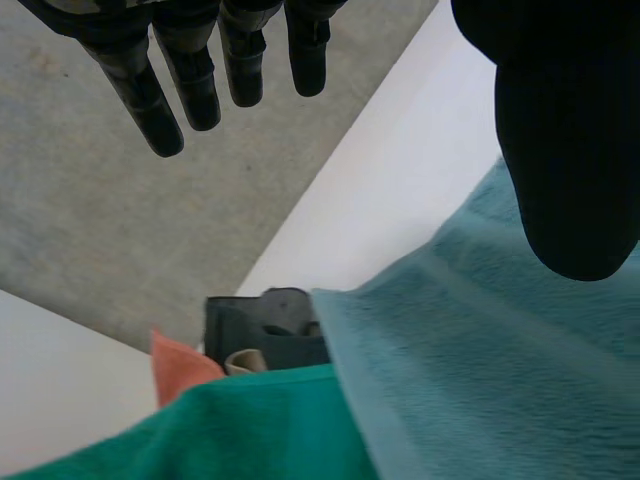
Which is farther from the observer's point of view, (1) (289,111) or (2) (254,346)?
(1) (289,111)

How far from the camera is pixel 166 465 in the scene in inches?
7.20

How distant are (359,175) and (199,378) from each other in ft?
0.976

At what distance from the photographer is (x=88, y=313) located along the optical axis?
2.082 ft

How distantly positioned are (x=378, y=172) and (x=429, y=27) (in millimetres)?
311

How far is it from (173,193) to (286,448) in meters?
0.506

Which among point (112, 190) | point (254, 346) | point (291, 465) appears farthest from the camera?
point (112, 190)

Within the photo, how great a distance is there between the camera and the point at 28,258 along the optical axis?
23.19 inches

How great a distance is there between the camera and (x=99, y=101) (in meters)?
0.557

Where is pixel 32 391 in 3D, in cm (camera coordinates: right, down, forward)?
(-36.7, 18.9, 49.5)

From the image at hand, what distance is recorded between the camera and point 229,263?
673 millimetres

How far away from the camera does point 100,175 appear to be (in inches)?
22.96

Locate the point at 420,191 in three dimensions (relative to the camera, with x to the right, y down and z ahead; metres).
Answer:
(0.088, -0.046, 0.348)

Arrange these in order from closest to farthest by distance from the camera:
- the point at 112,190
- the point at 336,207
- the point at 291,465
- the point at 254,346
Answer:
1. the point at 291,465
2. the point at 254,346
3. the point at 336,207
4. the point at 112,190

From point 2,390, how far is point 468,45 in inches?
27.06

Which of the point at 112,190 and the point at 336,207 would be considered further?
the point at 112,190

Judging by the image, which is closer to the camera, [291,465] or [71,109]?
[291,465]

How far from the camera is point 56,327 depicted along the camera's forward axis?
58.8 centimetres

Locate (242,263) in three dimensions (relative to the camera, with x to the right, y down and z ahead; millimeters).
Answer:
(-136, 35, 679)

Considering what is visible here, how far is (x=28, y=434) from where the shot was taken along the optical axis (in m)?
0.455

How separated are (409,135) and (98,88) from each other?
1.448 ft

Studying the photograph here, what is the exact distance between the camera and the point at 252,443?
7.90 inches

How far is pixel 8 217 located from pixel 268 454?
585 mm
